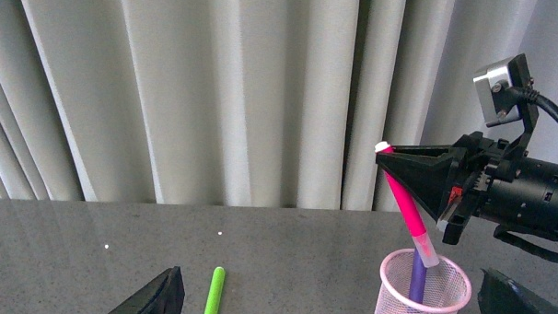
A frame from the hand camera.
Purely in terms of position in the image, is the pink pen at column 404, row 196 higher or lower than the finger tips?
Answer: Higher
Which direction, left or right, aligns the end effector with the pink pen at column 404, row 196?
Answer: Right
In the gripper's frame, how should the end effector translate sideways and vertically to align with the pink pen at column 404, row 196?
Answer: Right 3.4 inches, down 3.2 inches
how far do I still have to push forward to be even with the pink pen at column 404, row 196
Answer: 7.8 inches
